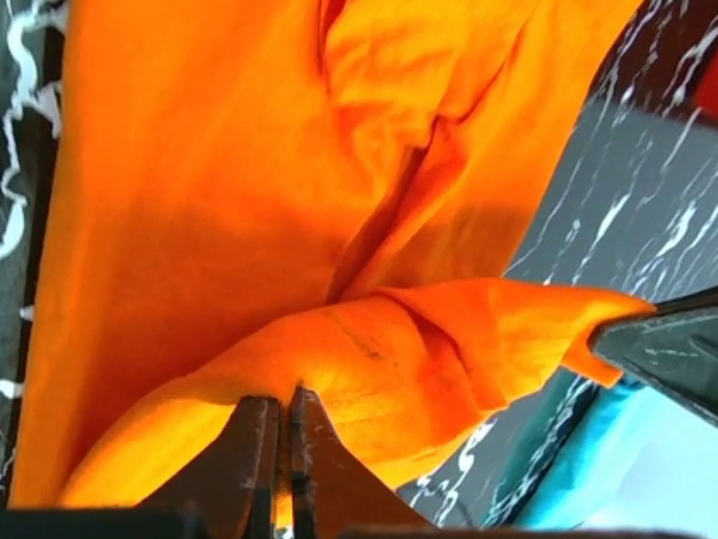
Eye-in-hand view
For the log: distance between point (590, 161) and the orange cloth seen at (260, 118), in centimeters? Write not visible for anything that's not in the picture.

21.1

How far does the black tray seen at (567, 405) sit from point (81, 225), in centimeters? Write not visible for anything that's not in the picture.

not visible

